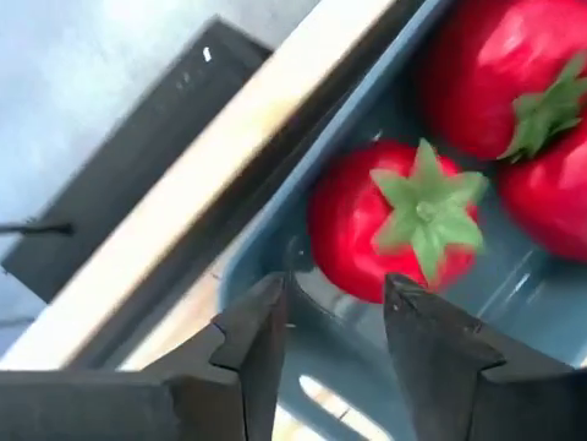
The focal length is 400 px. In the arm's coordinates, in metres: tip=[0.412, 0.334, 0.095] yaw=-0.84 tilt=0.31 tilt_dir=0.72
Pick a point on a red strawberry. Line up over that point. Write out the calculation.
Red strawberry: at (399, 233)
Where the gripper would land: (330, 269)
Gap right in the image ≈ 0.023 m
Gap up in the image ≈ 0.015 m
Image right, in the arm's axes = (cos(yaw), sin(yaw)) = (cos(-0.84), sin(-0.84)) = (0.667, -0.745)
Image up, in the arm's axes = (-sin(yaw), cos(yaw)) = (0.745, 0.667)
Move = gap right * image right + gap up * image up = 0.023 * (0.667, -0.745) + 0.015 * (0.745, 0.667) = (0.027, -0.007) m
New position = tip + move = (0.412, 0.334) + (0.027, -0.007) = (0.439, 0.327) m
Length of the move = sqrt(0.027^2 + (-0.007)^2) = 0.028 m
Lined up to begin with (within 0.02 m)? 0.028 >= 0.02, so no
